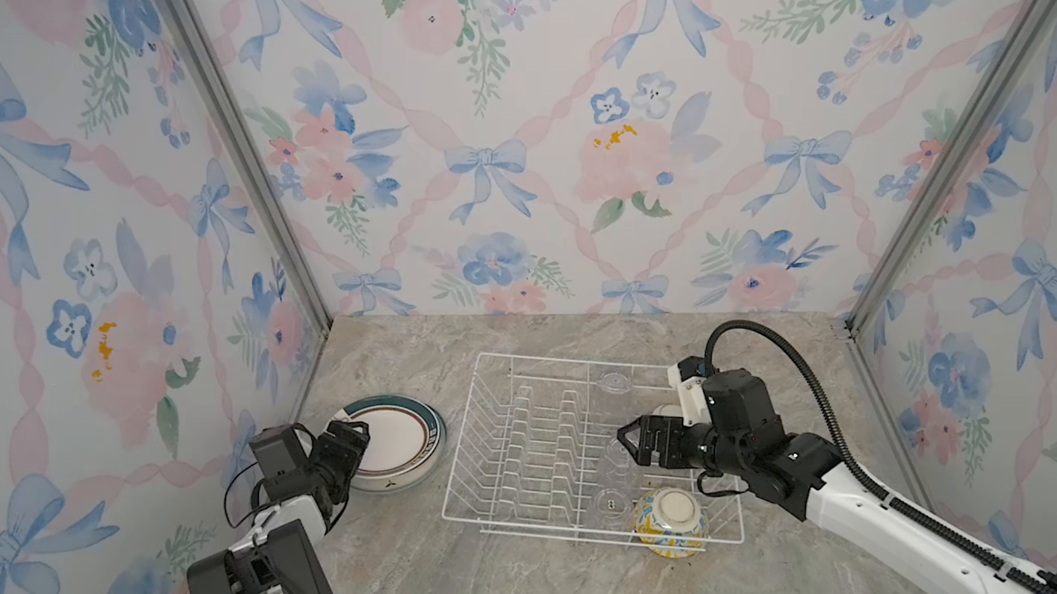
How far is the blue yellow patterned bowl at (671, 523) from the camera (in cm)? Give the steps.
True size ≈ 11.3 cm
Edge pixels: (671, 486), (671, 560)
Size in the image = 560 - 486 = 74 px
Focal length ≈ 560 px
Depth = focal length × true size / size in the image = 560 × 11.3 / 74 = 85.5 cm
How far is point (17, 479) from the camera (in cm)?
54.1
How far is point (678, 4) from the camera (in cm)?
79.6
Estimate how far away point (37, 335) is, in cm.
55.5
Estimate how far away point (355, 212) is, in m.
1.05
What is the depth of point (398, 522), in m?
0.94
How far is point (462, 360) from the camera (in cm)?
116.7
